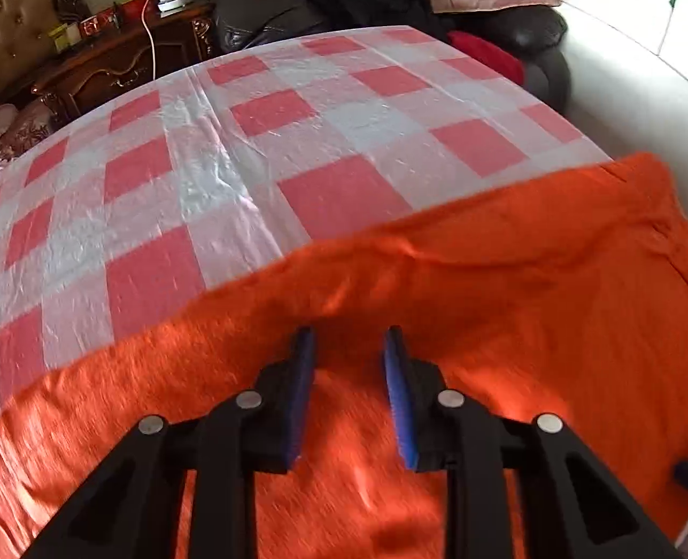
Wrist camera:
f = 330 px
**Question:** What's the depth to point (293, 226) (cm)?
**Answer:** It's about 16.5cm away.

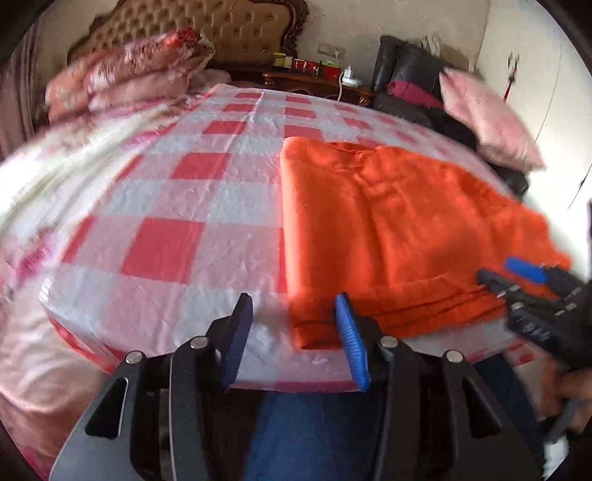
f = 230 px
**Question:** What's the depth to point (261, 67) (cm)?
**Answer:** It's about 108.7cm away.

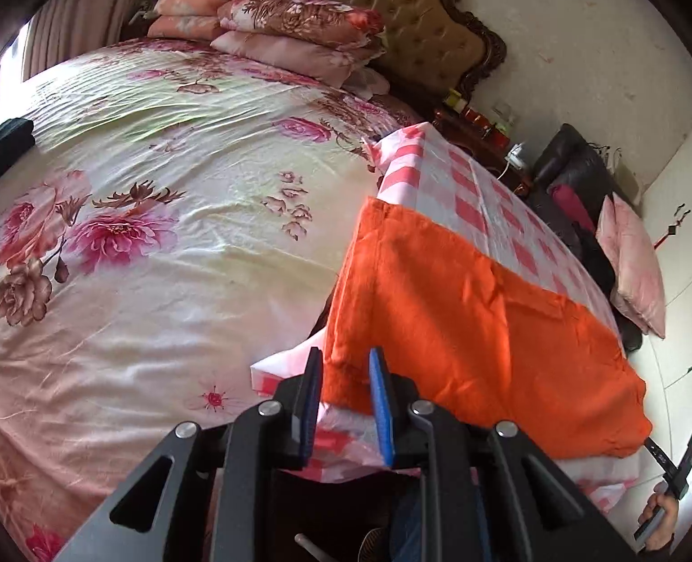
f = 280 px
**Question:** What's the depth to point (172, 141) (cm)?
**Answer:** It's about 35.9cm away.

